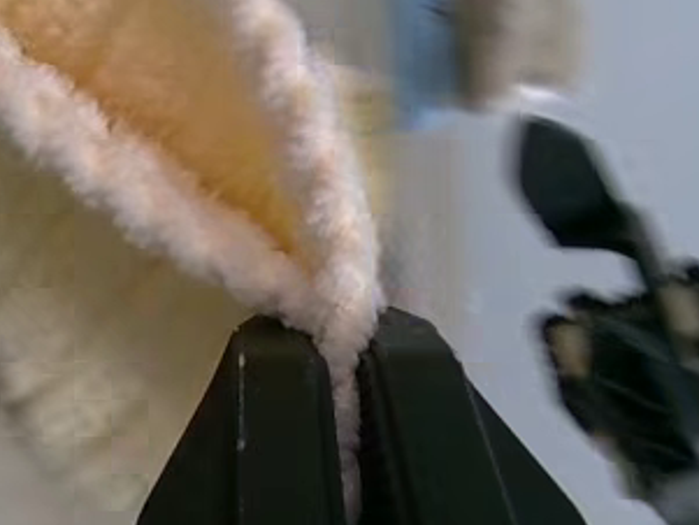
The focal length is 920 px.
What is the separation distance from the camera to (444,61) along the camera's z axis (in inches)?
18.41

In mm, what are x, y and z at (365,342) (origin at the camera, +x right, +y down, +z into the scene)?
(1, 7, 82)

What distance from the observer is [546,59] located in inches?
19.29

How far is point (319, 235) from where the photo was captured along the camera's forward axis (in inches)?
3.36

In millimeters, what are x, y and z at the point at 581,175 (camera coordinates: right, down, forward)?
(77, -30, 322)

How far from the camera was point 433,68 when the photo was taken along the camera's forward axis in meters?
0.47

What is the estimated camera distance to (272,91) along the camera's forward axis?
8.8cm

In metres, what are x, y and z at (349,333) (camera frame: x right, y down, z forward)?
(0.000, 0.006, 0.083)

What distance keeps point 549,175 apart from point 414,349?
0.823 feet

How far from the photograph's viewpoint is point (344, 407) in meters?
0.08

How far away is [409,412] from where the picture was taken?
7.4 cm

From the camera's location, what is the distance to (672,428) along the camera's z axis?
299 mm

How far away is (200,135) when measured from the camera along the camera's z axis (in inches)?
3.89

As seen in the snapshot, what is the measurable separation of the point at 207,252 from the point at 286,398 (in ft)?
0.07
